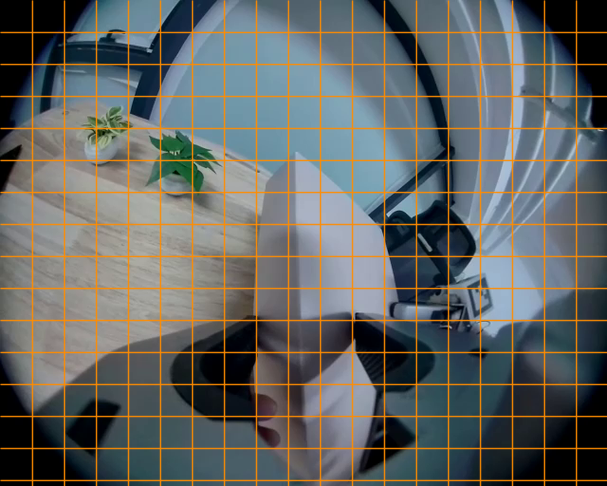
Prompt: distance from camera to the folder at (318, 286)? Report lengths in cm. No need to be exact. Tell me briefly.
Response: Around 8 cm.

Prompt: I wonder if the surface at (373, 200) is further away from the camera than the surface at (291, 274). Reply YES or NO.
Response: YES

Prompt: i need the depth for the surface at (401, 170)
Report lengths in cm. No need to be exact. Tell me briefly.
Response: I'd say 92 cm.

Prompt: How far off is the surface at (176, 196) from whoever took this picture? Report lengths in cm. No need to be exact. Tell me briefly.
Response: About 17 cm.

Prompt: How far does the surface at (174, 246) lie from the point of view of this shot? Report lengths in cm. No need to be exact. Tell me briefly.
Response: 14 cm, roughly.

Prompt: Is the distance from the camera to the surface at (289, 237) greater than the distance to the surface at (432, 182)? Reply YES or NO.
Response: NO

